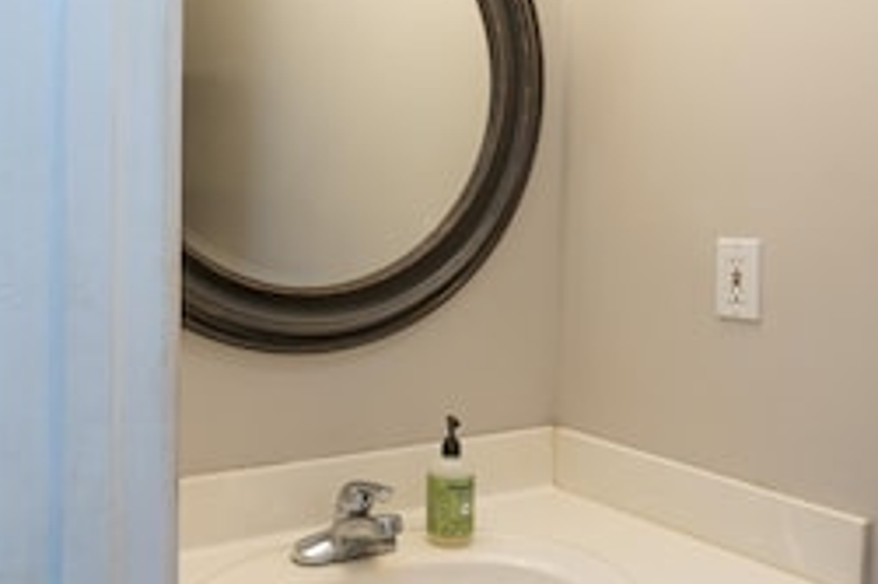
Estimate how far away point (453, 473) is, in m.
1.390
